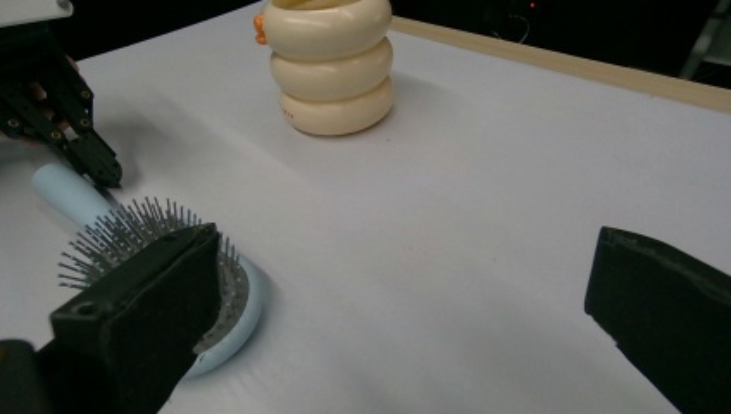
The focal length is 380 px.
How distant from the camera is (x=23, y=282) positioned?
0.235m

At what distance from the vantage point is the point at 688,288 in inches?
2.61

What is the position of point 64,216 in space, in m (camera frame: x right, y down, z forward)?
(-0.223, 0.007, 0.277)

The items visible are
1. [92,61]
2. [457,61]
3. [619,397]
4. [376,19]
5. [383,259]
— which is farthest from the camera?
[92,61]

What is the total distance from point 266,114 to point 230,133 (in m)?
0.041

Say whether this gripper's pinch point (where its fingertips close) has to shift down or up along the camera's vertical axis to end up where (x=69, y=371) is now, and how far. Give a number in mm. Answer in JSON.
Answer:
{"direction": "down", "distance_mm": 17}

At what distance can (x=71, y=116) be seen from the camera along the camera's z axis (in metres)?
0.276

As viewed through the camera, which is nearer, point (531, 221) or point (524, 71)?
point (531, 221)

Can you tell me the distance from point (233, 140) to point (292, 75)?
88mm

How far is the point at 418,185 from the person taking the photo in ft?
0.879

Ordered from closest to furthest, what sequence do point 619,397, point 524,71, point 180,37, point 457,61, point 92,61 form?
point 619,397 → point 524,71 → point 457,61 → point 92,61 → point 180,37

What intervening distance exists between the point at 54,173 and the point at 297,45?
19.9cm

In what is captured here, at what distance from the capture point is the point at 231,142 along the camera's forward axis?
330 millimetres

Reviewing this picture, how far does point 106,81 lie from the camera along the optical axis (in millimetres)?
453

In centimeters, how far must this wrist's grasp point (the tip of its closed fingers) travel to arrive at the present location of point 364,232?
12.8

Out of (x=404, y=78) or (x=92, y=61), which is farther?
(x=92, y=61)

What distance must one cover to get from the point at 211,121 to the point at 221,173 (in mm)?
90

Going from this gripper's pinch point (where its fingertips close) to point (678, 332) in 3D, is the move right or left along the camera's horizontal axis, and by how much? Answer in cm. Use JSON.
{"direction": "right", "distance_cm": 4.9}

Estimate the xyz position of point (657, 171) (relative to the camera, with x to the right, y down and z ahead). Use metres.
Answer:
(0.202, -0.024, 0.257)

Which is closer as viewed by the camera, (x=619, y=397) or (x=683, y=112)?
(x=619, y=397)

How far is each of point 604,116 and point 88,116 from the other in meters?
0.411

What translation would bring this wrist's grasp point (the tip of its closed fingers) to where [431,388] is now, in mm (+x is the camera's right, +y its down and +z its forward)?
(21, 75, 55)

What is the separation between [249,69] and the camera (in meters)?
0.440

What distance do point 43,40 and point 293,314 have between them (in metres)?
0.267

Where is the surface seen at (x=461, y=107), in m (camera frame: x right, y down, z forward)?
(0.087, -0.089, 0.339)

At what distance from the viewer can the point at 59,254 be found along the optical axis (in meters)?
0.249

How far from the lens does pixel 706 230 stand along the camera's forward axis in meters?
0.217
